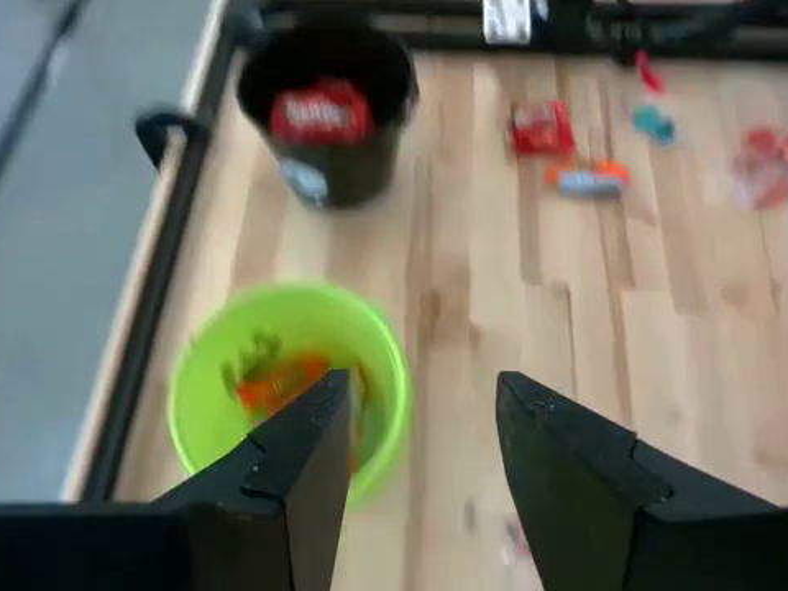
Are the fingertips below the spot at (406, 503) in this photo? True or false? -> False.
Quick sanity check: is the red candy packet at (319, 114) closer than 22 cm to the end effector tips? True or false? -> False.
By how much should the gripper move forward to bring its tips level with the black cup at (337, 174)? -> 14.2 in.
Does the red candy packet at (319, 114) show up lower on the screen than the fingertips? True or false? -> False.
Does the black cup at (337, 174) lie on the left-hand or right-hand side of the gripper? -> Left.
